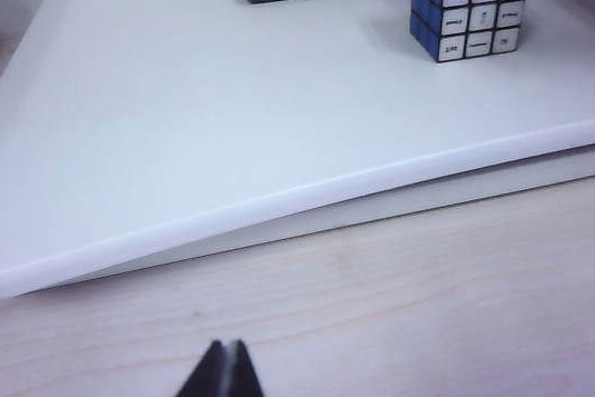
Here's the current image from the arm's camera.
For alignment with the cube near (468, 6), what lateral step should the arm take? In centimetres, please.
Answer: 13.1 right
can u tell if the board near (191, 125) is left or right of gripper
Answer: left
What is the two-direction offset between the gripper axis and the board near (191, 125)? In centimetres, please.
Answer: 4.9 left, 6.4 down
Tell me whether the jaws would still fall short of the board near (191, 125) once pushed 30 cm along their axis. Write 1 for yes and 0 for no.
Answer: 0
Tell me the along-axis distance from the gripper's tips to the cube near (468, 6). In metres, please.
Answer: 0.274
